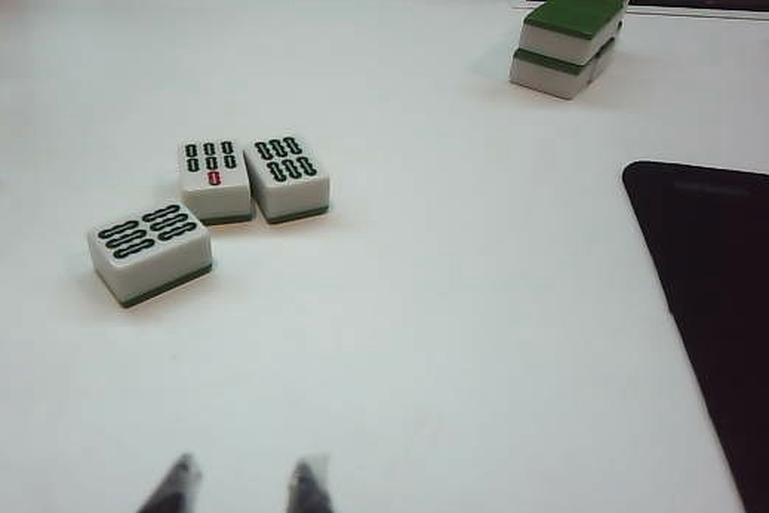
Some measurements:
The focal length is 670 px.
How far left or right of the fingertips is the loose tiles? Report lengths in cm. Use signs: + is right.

-3.8

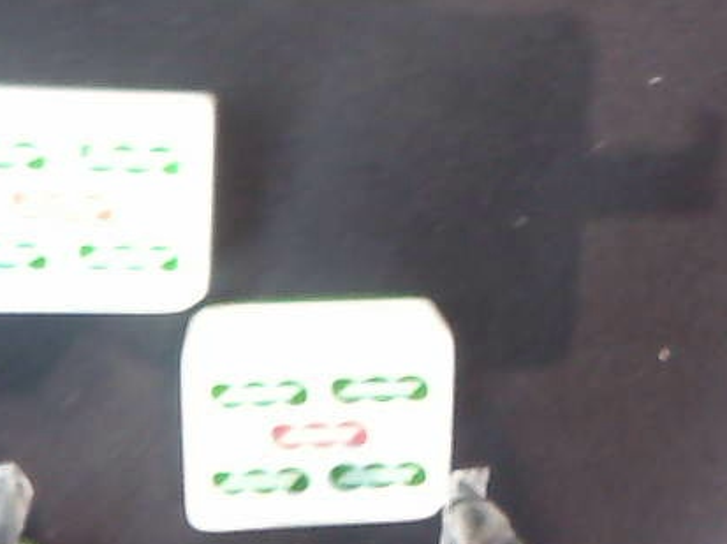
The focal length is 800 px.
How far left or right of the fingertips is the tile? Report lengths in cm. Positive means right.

+1.1

